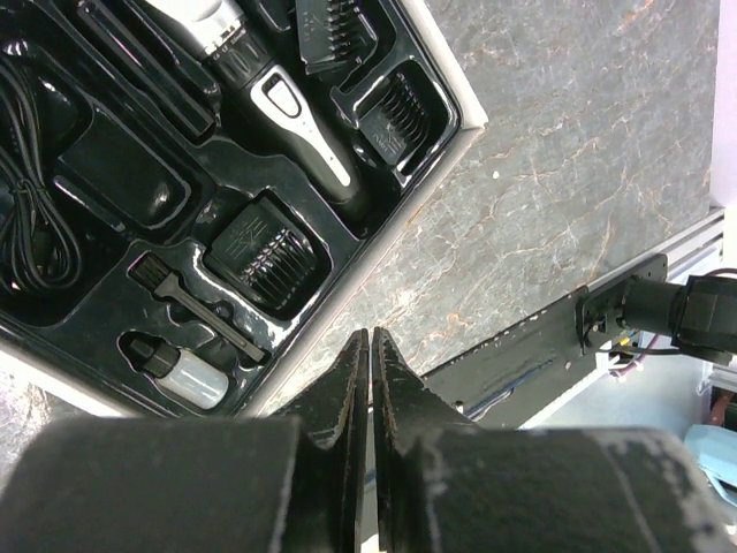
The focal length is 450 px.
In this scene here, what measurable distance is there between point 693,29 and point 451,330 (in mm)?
517

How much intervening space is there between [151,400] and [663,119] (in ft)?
2.08

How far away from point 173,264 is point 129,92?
0.08m

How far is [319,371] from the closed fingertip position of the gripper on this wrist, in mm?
195

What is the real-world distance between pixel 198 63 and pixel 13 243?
115 mm

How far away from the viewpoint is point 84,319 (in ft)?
0.64

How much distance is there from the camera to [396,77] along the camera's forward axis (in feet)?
0.89

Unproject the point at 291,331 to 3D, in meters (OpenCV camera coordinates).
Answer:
(-0.047, 0.030, 0.255)

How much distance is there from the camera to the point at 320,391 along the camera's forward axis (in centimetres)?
9.2

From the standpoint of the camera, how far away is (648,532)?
0.03 metres

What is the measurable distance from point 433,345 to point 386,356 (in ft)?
0.94

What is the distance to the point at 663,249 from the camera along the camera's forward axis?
61.1 cm

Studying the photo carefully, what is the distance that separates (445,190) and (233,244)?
196 millimetres

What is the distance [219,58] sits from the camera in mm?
214

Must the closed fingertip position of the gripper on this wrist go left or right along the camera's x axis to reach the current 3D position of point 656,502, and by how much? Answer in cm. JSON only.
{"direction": "right", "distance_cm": 2.1}

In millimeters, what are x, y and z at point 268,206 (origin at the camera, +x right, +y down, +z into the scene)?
(-57, -39, 243)

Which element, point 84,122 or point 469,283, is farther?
point 469,283

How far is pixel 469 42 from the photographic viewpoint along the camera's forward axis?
0.36 m

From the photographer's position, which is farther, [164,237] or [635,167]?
[635,167]

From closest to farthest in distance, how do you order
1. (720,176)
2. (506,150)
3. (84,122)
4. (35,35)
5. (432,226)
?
1. (35,35)
2. (84,122)
3. (432,226)
4. (506,150)
5. (720,176)

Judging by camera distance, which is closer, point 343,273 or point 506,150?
point 343,273

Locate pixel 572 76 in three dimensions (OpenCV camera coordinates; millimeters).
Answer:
(196, -200, 442)

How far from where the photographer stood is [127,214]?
0.751 ft

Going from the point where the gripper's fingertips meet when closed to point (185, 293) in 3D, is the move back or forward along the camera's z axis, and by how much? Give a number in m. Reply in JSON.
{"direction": "forward", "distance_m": 0.072}

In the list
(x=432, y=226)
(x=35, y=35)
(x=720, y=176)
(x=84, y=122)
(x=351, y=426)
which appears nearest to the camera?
(x=351, y=426)

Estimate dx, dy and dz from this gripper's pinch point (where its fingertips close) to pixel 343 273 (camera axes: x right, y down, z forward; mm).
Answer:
(-17, -21, 117)

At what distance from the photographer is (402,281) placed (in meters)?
0.36
